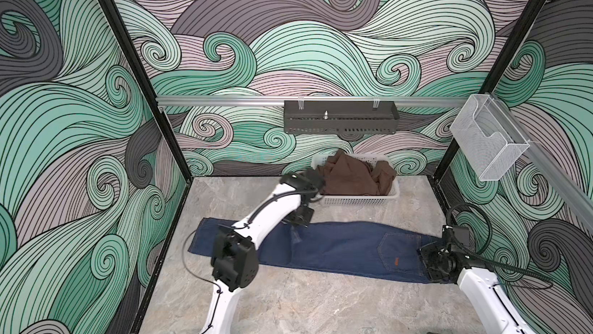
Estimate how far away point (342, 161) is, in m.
1.15
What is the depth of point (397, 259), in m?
0.95
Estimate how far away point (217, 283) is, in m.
0.59
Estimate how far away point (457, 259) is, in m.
0.59
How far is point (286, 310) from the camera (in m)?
0.85
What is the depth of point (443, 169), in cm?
123.7
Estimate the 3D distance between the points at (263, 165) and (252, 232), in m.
0.74
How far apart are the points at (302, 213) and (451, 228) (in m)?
0.40
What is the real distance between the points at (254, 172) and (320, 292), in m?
0.65
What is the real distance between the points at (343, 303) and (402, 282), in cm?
22.6
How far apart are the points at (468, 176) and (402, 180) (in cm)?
26.5
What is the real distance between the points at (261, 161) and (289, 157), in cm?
14.3
